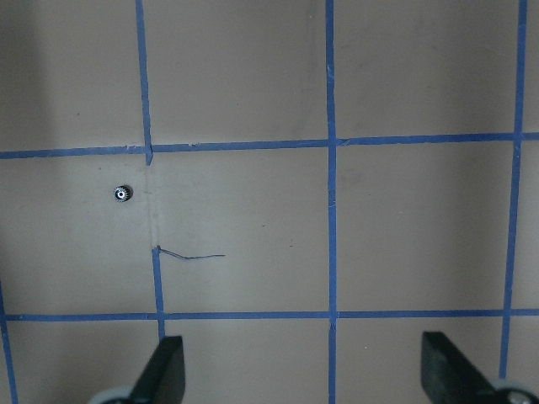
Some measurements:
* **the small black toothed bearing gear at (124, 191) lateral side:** left
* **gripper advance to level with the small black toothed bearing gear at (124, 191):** 378 millimeters
